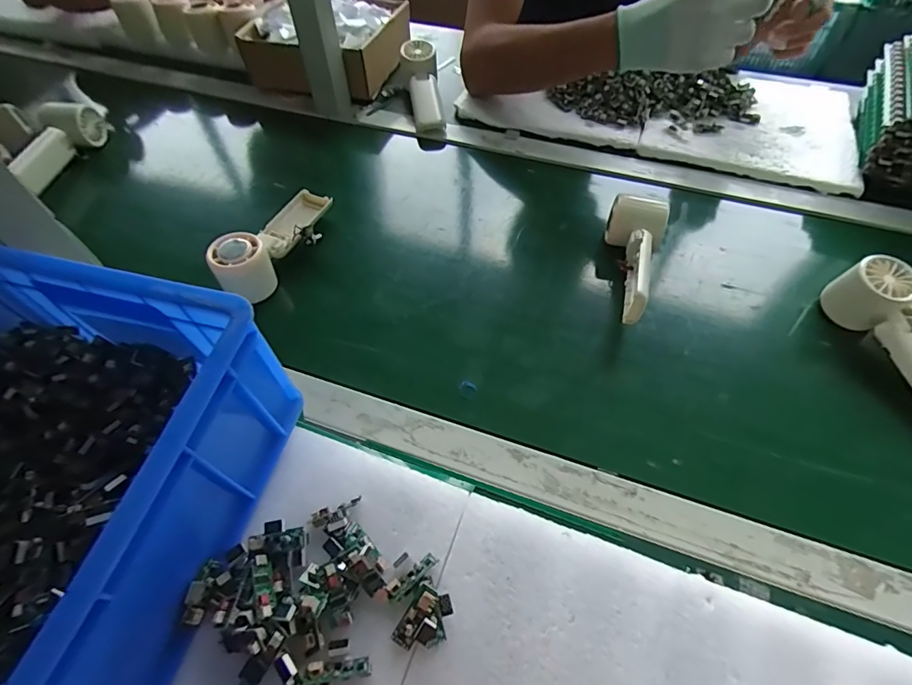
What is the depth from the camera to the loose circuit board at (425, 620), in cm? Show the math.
Edges: (437, 591), (406, 649)
Physical span across the line of sight ~ 4.1 cm
Span in the image = sqrt((437 - 406)**2 + (649 - 591)**2) = 66 px
Focal length ~ 460 px
Distance = focal length * physical span / span in the image = 460 * 4.1 / 66 = 28.6 cm
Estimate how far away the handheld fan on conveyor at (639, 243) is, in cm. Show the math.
Edges: (653, 198), (621, 322)
Physical span across the line of sight ~ 13.2 cm
Span in the image = sqrt((653 - 621)**2 + (322 - 198)**2) = 128 px
Distance = focal length * physical span / span in the image = 460 * 13.2 / 128 = 47.4 cm
